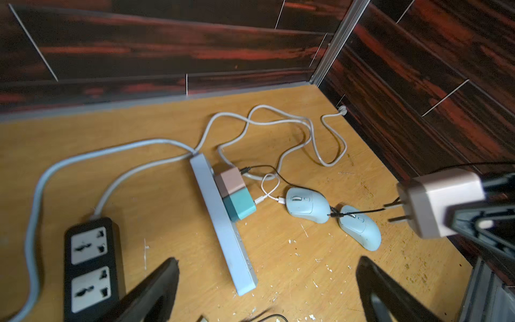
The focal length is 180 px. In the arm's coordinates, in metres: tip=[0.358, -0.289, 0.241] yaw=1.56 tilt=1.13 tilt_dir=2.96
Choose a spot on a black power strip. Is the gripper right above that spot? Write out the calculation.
Black power strip: at (89, 259)
Where the gripper would land: (212, 290)
Error right in the image ≈ -0.156 m
Error up in the image ≈ 0.026 m
Image right, in the arm's axes = (cos(yaw), sin(yaw)) = (cos(1.56), sin(1.56)) = (0.011, 1.000)
Image up, in the arm's axes = (-sin(yaw), cos(yaw)) = (-1.000, 0.011)
Move = error right × image right + error up × image up = -0.156 × (0.011, 1.000) + 0.026 × (-1.000, 0.011) = (-0.028, -0.156) m
New position = tip + move = (0.358, -0.289) + (-0.028, -0.156) = (0.330, -0.445) m
Length of the move = √((-0.028)² + (-0.156)²) = 0.158 m
Lined up (within 0.02 m)? 0.158 ≥ 0.02, so no
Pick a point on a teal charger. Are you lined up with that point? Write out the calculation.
Teal charger: at (241, 206)
Where the gripper would land: (212, 290)
Error right in the image ≈ 0.022 m
Error up in the image ≈ 0.105 m
Image right, in the arm's axes = (cos(yaw), sin(yaw)) = (cos(1.56), sin(1.56)) = (0.011, 1.000)
Image up, in the arm's axes = (-sin(yaw), cos(yaw)) = (-1.000, 0.011)
Move = error right × image right + error up × image up = 0.022 × (0.011, 1.000) + 0.105 × (-1.000, 0.011) = (-0.105, 0.023) m
New position = tip + move = (0.358, -0.289) + (-0.105, 0.023) = (0.253, -0.266) m
Length of the move = √((-0.105)² + 0.023²) = 0.107 m
Lined up (within 0.02 m)? 0.107 ≥ 0.02, so no
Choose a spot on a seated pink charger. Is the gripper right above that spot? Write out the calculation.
Seated pink charger: at (230, 181)
Where the gripper would land: (212, 290)
Error right in the image ≈ -0.001 m
Error up in the image ≈ 0.144 m
Image right, in the arm's axes = (cos(yaw), sin(yaw)) = (cos(1.56), sin(1.56)) = (0.011, 1.000)
Image up, in the arm's axes = (-sin(yaw), cos(yaw)) = (-1.000, 0.011)
Move = error right × image right + error up × image up = -0.001 × (0.011, 1.000) + 0.144 × (-1.000, 0.011) = (-0.144, 0.001) m
New position = tip + move = (0.358, -0.289) + (-0.144, 0.001) = (0.214, -0.288) m
Length of the move = √((-0.144)² + 0.001²) = 0.144 m
Lined up (within 0.02 m)? 0.144 ≥ 0.02, so no
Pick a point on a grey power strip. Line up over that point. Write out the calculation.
Grey power strip: at (223, 223)
Where the gripper would land: (212, 290)
Error right in the image ≈ -0.002 m
Error up in the image ≈ 0.079 m
Image right, in the arm's axes = (cos(yaw), sin(yaw)) = (cos(1.56), sin(1.56)) = (0.011, 1.000)
Image up, in the arm's axes = (-sin(yaw), cos(yaw)) = (-1.000, 0.011)
Move = error right × image right + error up × image up = -0.002 × (0.011, 1.000) + 0.079 × (-1.000, 0.011) = (-0.079, -0.001) m
New position = tip + move = (0.358, -0.289) + (-0.079, -0.001) = (0.279, -0.290) m
Length of the move = √((-0.079)² + (-0.001)²) = 0.079 m
Lined up before the move (within 0.02 m)? 0.079 ≥ 0.02, so no
